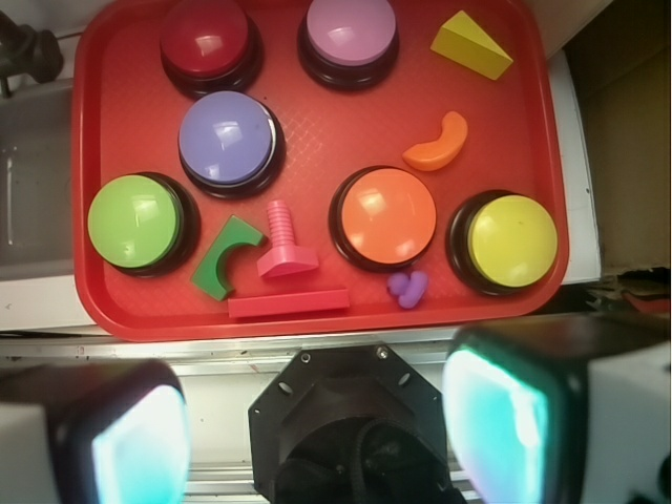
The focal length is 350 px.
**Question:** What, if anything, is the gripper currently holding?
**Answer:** The gripper is not holding anything.

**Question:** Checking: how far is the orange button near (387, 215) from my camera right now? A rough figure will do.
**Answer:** Approximately 26 centimetres

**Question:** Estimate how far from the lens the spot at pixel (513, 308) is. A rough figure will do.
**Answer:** Approximately 28 centimetres

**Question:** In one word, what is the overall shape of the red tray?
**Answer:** Rectangular

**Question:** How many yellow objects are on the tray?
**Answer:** Two objects

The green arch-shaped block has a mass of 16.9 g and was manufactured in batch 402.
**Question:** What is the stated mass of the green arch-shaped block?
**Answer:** 16.9 g

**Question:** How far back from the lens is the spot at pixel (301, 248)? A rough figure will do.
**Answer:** Approximately 27 centimetres

